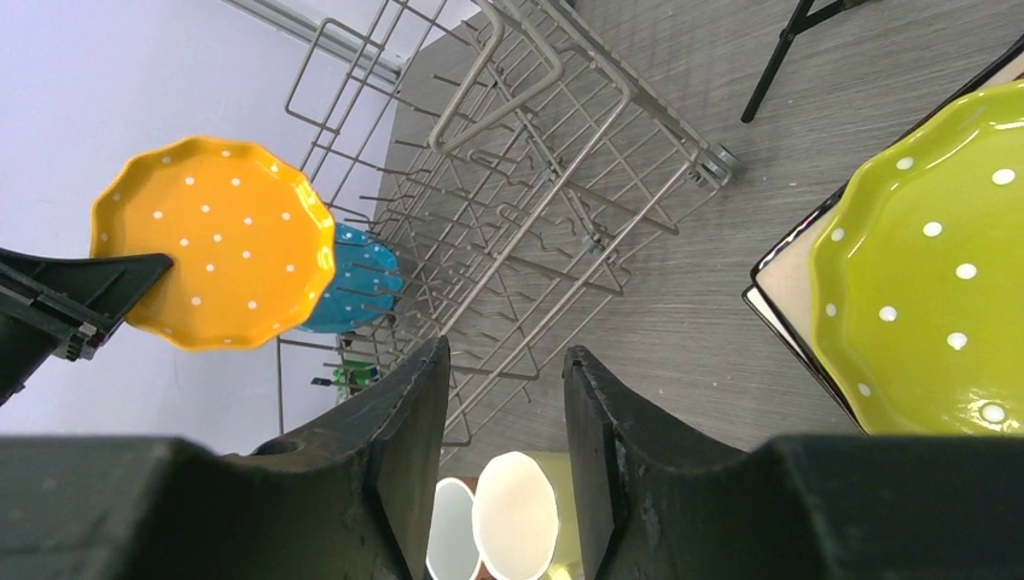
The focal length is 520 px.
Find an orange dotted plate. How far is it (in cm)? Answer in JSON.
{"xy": [204, 202], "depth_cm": 47.2}
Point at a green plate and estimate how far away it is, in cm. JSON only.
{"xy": [919, 247], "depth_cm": 26.5}
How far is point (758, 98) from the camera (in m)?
0.382
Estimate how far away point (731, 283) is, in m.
0.381
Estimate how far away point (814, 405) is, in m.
0.322
